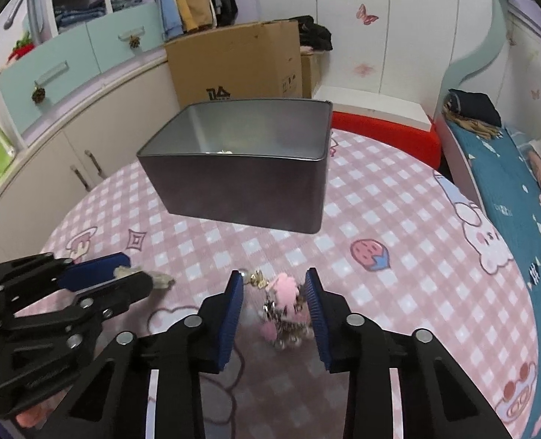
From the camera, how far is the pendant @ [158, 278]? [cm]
15.0
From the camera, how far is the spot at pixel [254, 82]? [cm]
69.2
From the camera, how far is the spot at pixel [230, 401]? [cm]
10.5
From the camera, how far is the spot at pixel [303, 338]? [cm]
12.7
